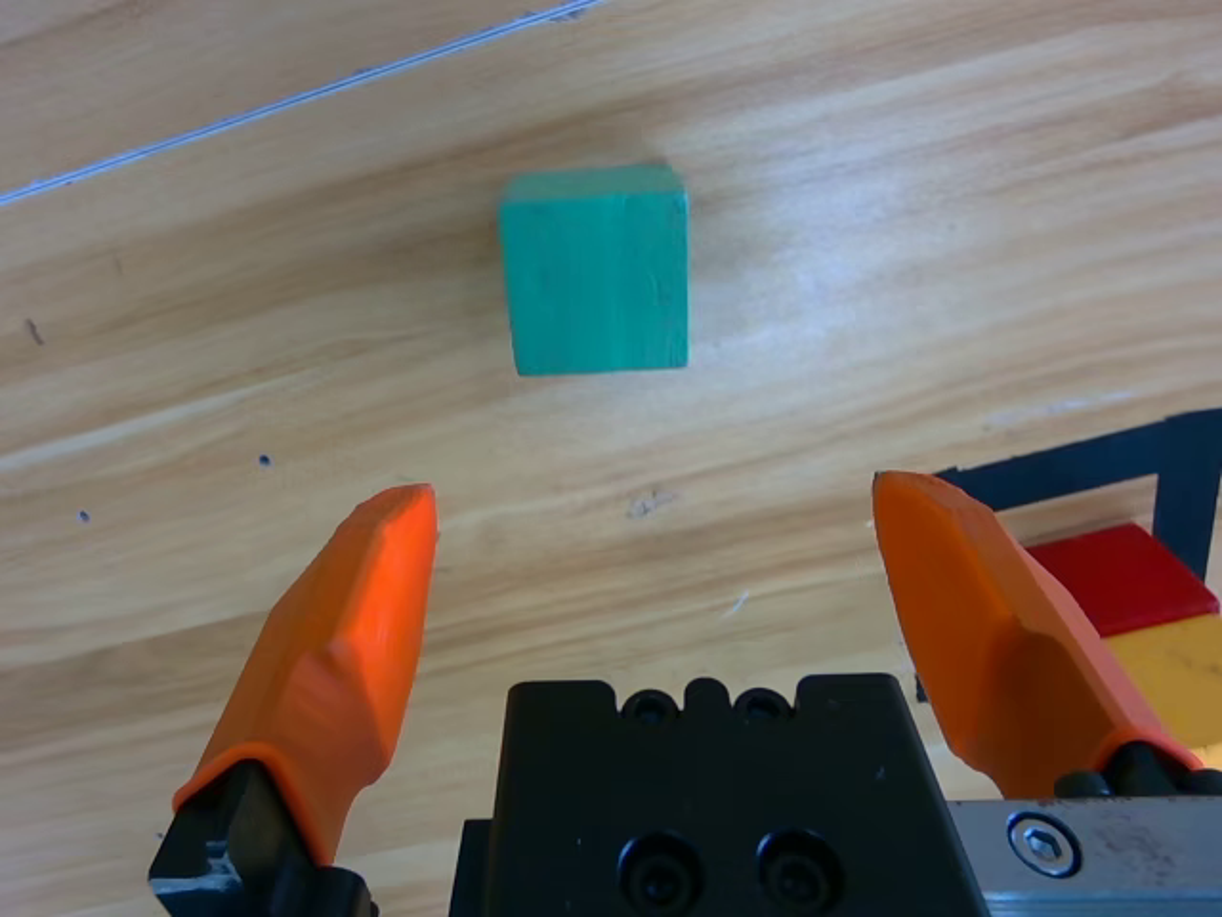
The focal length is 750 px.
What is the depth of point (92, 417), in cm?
22.5
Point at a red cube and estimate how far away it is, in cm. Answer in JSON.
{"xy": [1127, 577], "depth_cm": 23.1}
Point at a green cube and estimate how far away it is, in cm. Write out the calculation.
Pixel: (592, 272)
Opposite edges: (504, 277), (689, 263)
Size in pixels = sqrt((689 - 504)^2 + (277 - 263)^2) = 186 px
Actual size: about 4.0 cm
Distance = focal length * actual size / size in pixels = 750 * 4.0 / 186 = 16.1 cm
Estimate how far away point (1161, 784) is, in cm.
7.6
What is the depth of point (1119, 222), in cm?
20.0
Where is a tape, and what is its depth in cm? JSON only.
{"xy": [1119, 469], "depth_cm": 23.8}
